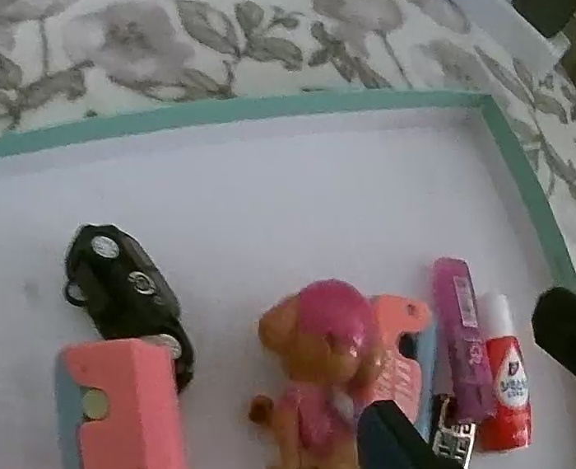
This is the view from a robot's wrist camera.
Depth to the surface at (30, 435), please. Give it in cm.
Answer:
17.1
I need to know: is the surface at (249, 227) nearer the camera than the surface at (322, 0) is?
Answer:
Yes.
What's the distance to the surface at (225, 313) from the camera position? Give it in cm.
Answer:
21.1
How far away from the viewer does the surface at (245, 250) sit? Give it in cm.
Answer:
22.6
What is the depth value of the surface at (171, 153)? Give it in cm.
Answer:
23.7
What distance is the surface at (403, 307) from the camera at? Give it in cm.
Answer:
20.9
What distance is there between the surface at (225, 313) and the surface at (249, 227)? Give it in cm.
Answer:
4.2
